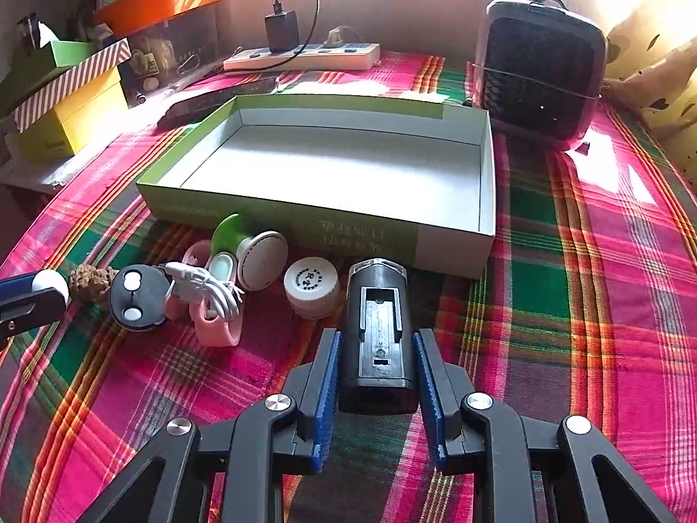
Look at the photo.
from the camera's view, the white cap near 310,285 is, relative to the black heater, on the left.
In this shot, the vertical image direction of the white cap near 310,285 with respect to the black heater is down.
